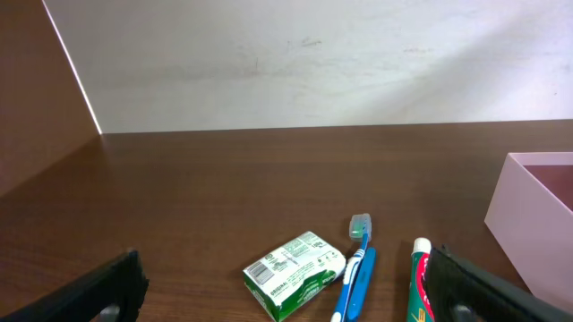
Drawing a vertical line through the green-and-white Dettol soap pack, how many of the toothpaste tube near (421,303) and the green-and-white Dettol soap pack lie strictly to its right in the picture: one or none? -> One.
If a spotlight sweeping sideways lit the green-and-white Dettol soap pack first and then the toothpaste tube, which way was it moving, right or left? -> Right.
